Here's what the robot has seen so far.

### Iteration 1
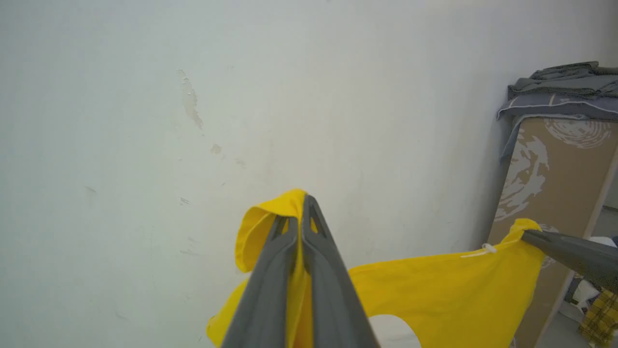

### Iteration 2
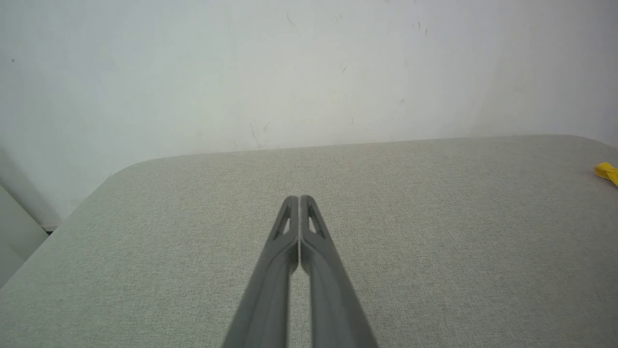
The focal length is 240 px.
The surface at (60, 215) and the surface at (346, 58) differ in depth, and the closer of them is the surface at (346, 58).
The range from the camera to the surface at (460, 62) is 56.1 cm.
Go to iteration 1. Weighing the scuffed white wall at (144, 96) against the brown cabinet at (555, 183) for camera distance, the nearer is the scuffed white wall.
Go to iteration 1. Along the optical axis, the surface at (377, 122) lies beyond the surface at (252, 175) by 9.3 cm.
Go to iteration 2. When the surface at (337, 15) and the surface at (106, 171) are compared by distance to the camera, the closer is the surface at (337, 15).
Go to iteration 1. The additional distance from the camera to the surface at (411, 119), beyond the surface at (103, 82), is 24.6 cm.
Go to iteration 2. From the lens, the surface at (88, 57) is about 52.1 cm away.
